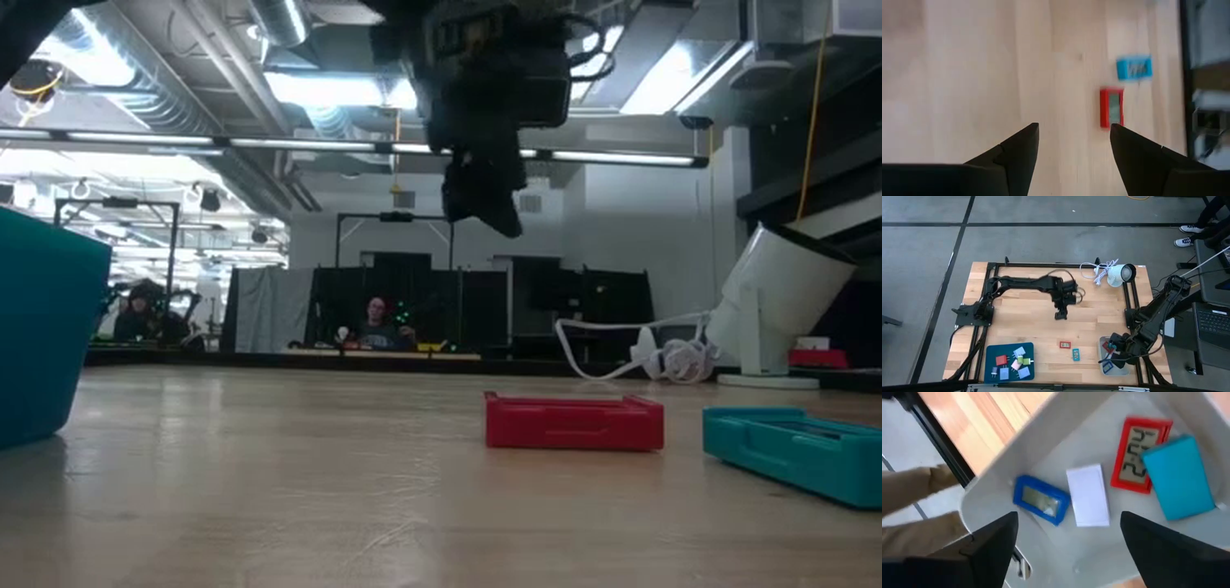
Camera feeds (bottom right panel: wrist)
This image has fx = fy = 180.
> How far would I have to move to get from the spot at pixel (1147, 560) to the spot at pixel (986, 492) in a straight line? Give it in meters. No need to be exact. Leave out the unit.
0.14
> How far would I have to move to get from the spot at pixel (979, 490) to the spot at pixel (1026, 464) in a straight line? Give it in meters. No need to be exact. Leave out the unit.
0.06
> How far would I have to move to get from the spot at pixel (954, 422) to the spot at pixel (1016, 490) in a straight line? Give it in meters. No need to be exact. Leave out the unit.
0.14
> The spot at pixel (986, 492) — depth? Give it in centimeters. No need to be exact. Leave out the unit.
17
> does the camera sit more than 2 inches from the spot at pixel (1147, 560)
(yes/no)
Yes.
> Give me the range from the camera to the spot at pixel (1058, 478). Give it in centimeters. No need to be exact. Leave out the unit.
20
